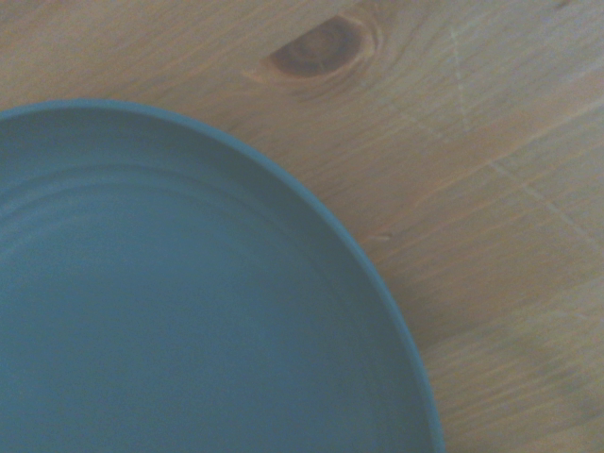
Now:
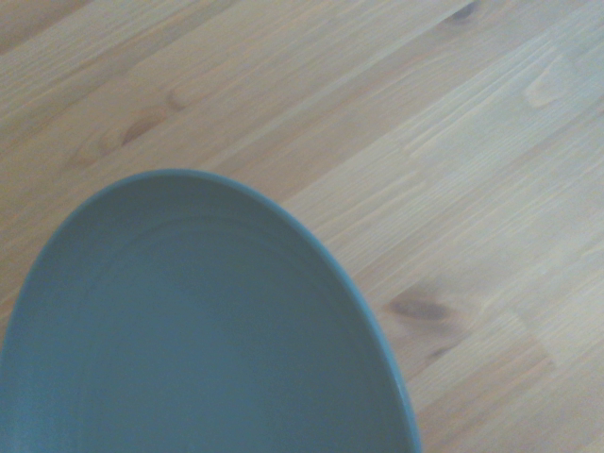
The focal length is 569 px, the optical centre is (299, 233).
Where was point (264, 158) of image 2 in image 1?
out of view
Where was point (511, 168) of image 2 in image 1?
out of view
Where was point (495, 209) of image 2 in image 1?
out of view
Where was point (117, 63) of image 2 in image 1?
out of view
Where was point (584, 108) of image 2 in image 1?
out of view
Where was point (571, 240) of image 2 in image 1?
out of view
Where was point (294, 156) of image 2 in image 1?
out of view
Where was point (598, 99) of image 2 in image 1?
out of view
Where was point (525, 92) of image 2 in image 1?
out of view
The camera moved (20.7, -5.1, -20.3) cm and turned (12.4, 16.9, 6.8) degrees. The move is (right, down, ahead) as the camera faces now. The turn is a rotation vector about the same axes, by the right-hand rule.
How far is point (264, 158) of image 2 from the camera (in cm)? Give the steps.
Same point in image 1: out of view, so can't triangulate
Depth ≈ 39.2 cm
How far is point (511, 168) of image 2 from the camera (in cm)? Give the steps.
Same point in image 1: out of view, so can't triangulate
Depth ≈ 39.2 cm
